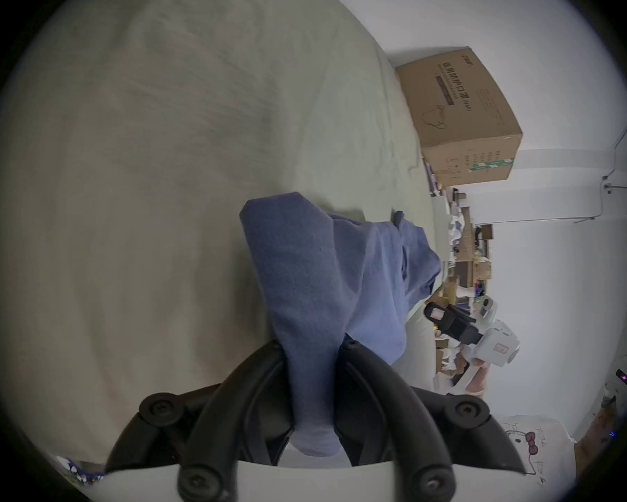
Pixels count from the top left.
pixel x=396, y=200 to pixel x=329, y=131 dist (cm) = 21.4
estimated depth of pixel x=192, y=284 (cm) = 10.7
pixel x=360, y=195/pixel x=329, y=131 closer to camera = pixel x=329, y=131
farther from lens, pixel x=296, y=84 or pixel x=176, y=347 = pixel x=296, y=84
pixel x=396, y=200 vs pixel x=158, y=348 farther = pixel x=396, y=200
